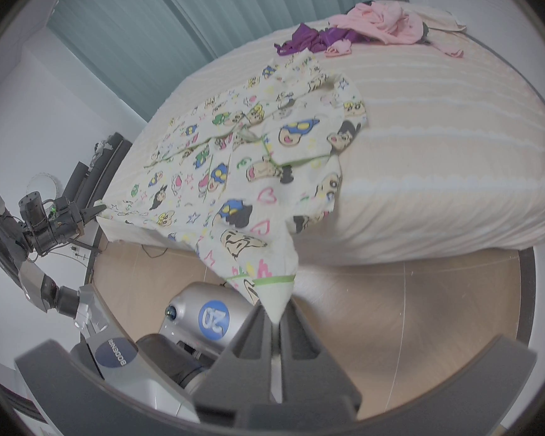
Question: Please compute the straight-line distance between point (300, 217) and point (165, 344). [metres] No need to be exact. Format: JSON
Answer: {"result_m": 0.39}

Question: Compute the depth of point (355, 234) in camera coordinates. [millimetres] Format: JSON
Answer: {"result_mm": 192}

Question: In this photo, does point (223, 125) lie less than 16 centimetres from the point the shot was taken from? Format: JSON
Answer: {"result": false}

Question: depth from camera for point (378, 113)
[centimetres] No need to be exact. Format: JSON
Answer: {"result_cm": 18}

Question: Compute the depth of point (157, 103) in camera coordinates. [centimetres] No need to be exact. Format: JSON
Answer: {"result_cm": 158}

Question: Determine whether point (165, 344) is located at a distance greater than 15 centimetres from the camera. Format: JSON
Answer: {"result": true}

